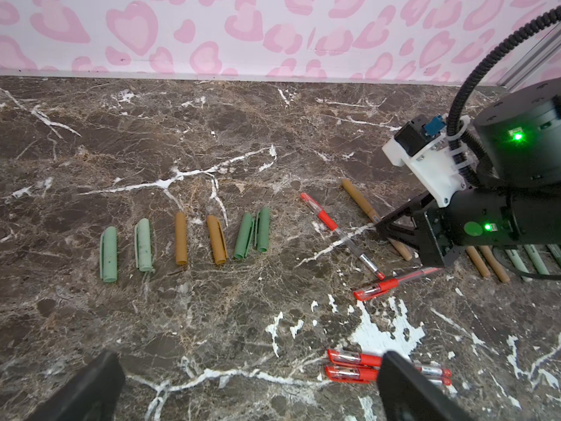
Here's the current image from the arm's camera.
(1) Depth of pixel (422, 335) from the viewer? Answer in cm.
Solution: It's roughly 35.9 cm from the lens.
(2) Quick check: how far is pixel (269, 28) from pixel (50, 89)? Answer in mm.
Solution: My estimate is 358 mm.
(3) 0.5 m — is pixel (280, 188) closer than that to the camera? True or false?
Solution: True
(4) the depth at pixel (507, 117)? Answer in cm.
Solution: Its depth is about 22.7 cm.
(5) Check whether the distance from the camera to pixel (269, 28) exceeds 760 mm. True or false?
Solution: False
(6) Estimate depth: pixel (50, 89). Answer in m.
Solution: Its depth is about 0.360 m.
